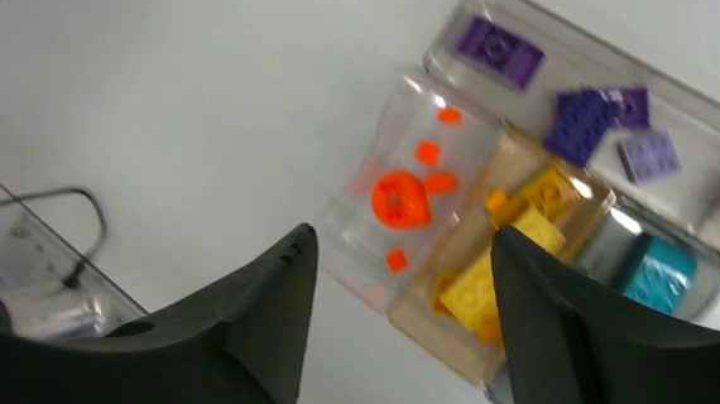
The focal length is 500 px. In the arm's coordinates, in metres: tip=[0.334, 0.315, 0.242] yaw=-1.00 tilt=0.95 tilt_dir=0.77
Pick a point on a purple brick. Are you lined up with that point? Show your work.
Purple brick: at (486, 44)
Where the gripper would land, going straight down: (490, 214)
Gap right in the image ≈ 0.003 m
Gap up in the image ≈ 0.122 m
Image right, in the arm's axes = (cos(yaw), sin(yaw)) = (cos(-1.00), sin(-1.00)) = (0.540, -0.841)
Image up, in the arm's axes = (-sin(yaw), cos(yaw)) = (0.841, 0.540)
Move = gap right × image right + gap up × image up = 0.003 × (0.540, -0.841) + 0.122 × (0.841, 0.540) = (0.104, 0.063) m
Target = tip + move = (0.334, 0.315) + (0.104, 0.063) = (0.438, 0.378) m
Distance to move = √(0.104² + 0.063²) = 0.122 m
Lined up (within 0.02 m)? 0.122 ≥ 0.02, so no
